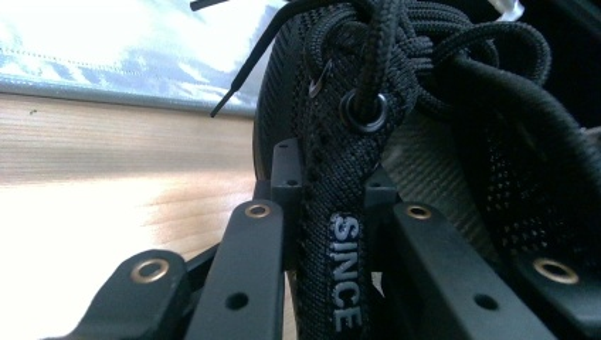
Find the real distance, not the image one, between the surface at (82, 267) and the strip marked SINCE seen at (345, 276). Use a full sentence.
A string stretched from the surface at (82, 267) to the strip marked SINCE seen at (345, 276) would measure 12.3 cm.
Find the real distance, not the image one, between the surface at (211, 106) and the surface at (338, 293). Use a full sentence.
A string stretched from the surface at (211, 106) to the surface at (338, 293) would measure 20.3 cm.
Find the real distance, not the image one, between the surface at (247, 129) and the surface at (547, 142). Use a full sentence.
A string stretched from the surface at (247, 129) to the surface at (547, 142) would measure 21.1 cm.
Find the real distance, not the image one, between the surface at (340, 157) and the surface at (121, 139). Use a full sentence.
A string stretched from the surface at (340, 157) to the surface at (121, 139) would measure 15.3 cm.
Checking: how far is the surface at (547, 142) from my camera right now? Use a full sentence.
The surface at (547, 142) lies at roughly 7.0 cm from the camera.
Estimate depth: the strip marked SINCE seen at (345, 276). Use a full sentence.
In this image, the depth of the strip marked SINCE seen at (345, 276) is roughly 7.1 cm.
